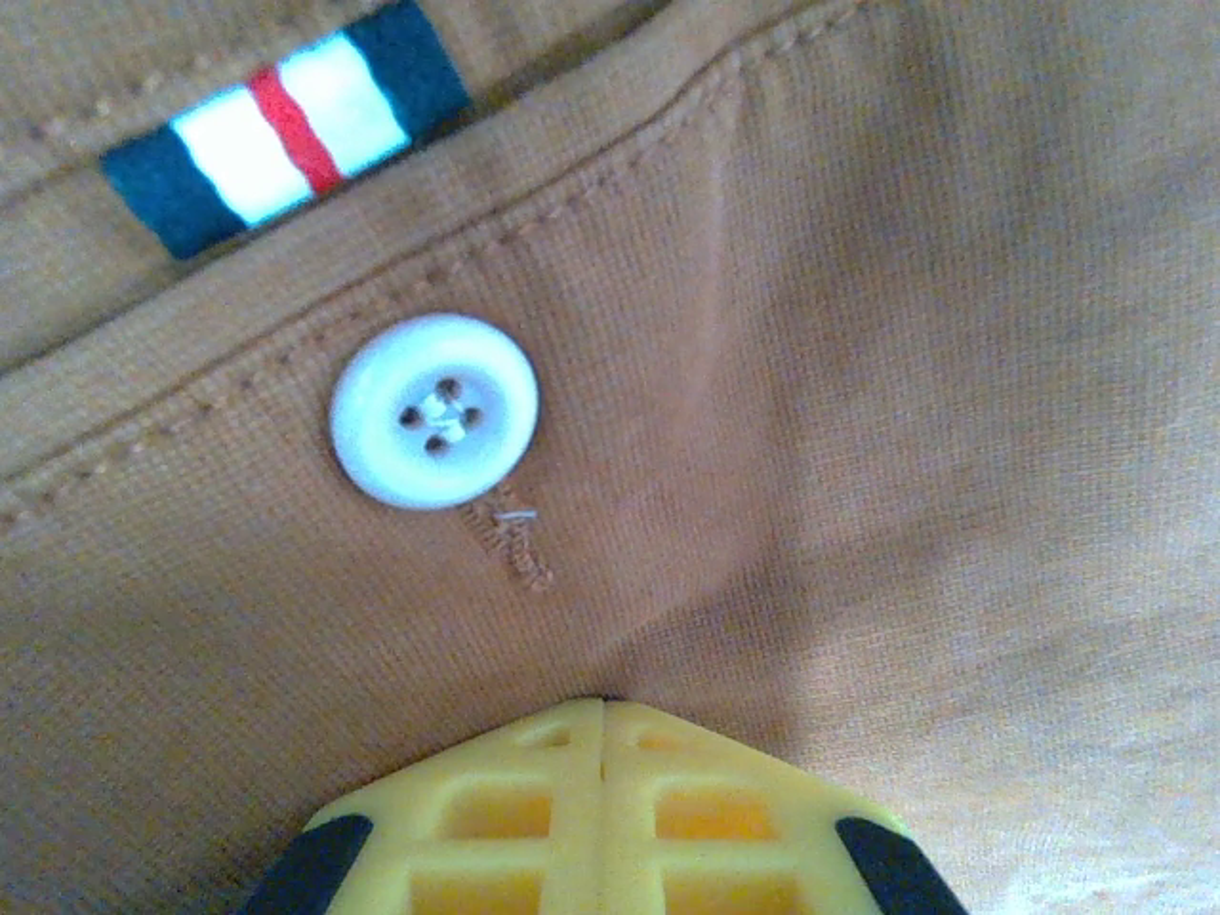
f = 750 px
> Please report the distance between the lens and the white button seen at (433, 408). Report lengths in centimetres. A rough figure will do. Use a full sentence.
The camera sees the white button seen at (433, 408) at a depth of 6 centimetres.
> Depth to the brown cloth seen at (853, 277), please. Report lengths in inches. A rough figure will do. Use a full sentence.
Measured from the camera, the brown cloth seen at (853, 277) is 3 inches away.
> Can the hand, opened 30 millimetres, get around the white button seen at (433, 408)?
yes
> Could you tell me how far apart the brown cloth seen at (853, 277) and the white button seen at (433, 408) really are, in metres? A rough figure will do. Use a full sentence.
Measured in 3D, the distance from the brown cloth seen at (853, 277) to the white button seen at (433, 408) is 0.04 metres.
